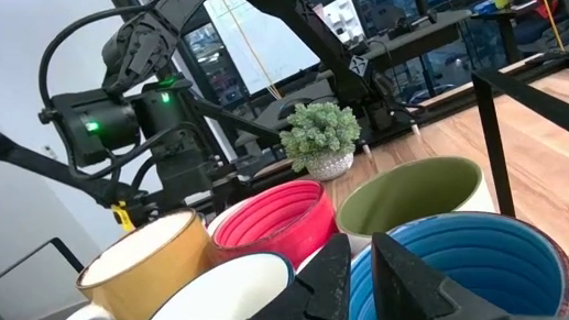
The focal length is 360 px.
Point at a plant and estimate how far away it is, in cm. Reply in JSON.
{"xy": [324, 134], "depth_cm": 61.6}
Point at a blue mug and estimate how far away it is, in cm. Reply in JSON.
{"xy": [492, 252], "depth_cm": 14.8}
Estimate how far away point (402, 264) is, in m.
0.082
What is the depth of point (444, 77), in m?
3.373
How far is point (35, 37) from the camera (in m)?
2.560
